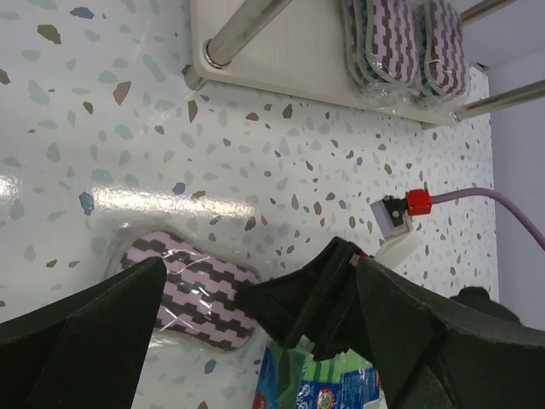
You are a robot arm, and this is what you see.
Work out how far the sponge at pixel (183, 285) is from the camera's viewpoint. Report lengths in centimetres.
It's about 29.3 cm away.

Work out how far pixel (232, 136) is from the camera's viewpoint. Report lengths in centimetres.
It's about 39.9 cm away.

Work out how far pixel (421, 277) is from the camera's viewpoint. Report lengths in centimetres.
It's about 59.5 cm away.

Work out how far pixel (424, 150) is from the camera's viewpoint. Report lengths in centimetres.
It's about 63.2 cm away.

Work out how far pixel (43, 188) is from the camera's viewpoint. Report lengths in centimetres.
It's about 28.8 cm away.

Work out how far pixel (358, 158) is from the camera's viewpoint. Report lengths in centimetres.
It's about 52.2 cm away.

